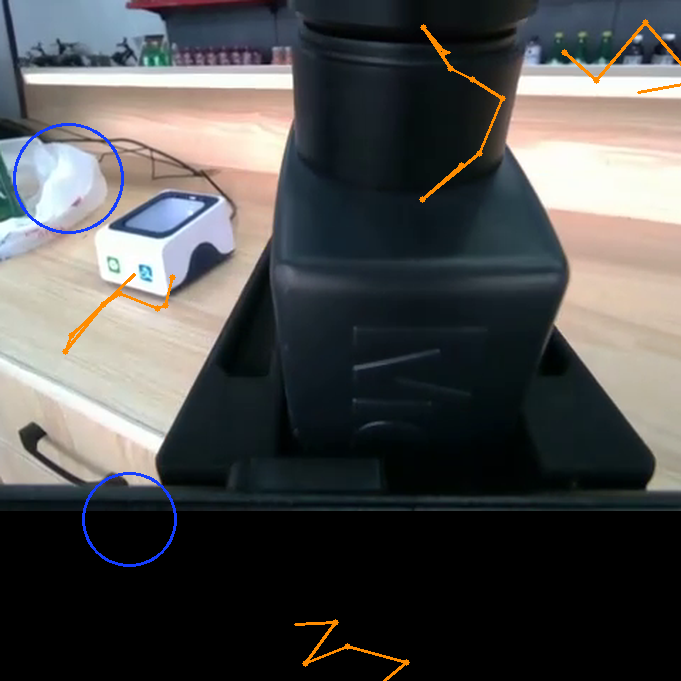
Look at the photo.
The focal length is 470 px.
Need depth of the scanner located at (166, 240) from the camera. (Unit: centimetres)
45.0cm
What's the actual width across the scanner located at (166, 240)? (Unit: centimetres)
15.0cm
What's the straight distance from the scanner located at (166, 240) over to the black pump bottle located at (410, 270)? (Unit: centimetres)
43.4cm
